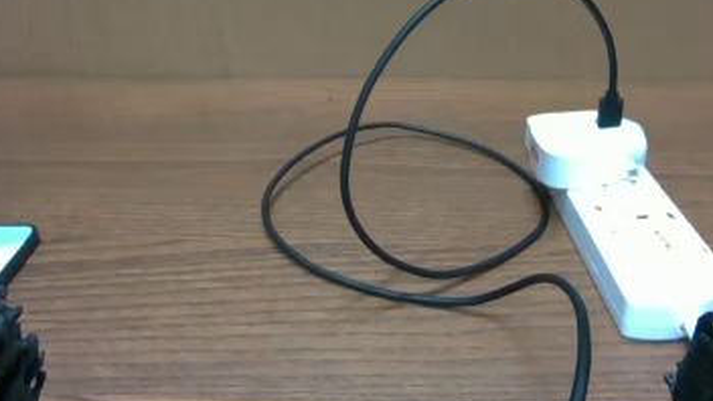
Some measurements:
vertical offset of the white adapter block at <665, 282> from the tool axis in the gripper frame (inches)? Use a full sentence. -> The TCP, moving up or down in the gripper's own frame to center on the white adapter block at <665, 282>, needs to go 5.8 in down.
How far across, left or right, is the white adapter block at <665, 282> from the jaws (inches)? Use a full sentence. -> The side-to-side move that centers the gripper on the white adapter block at <665, 282> is 5.8 in to the right.
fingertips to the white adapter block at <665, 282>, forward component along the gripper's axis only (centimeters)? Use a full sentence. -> Depth-wise, along the approach, the white adapter block at <665, 282> lies in front of the fingers by 19.2 cm.
